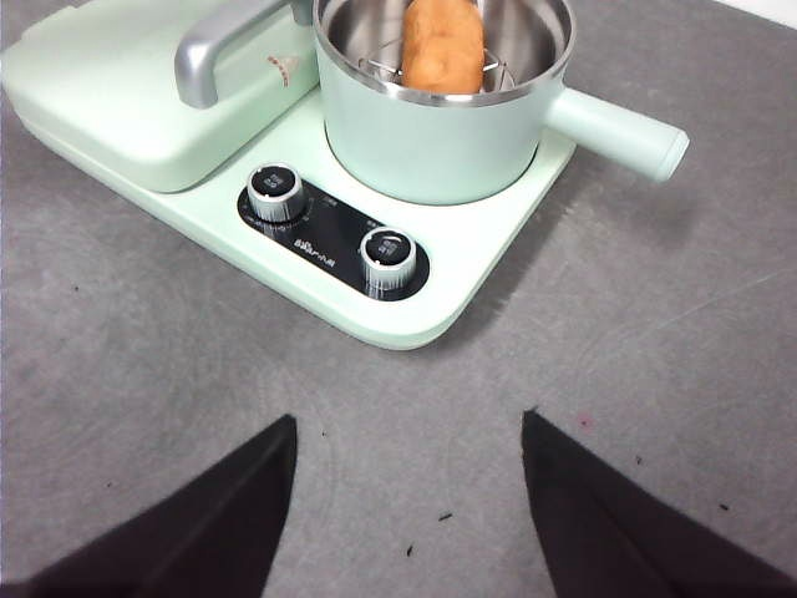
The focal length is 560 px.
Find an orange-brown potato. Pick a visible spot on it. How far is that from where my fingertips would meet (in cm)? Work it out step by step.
Where the fingertips would meet: at (412, 432), depth: about 12.3 cm
Orange-brown potato: at (443, 30), depth: about 33.5 cm
Ahead = object depth - fingertip depth = 33.5 - 12.3 = 21.2 cm
Right of the fingertips: about 2.0 cm
Down from the fingertips: about -18.8 cm
Distance = sqrt(ahead^2 + right^2 + down^2) = sqrt(21.2^2 + 2.0^2 + (-18.8)^2) = 28.4 cm
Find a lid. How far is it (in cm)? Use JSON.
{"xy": [90, 80], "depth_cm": 36.4}
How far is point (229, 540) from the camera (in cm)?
8.7
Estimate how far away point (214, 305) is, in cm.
38.2
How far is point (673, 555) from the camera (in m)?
0.071
